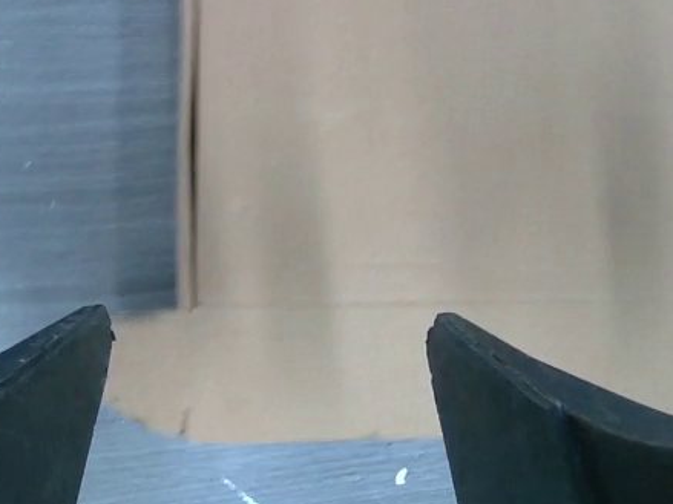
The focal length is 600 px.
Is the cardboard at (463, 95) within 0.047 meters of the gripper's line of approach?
No
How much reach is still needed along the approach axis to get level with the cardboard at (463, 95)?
Close to 13.0 centimeters.
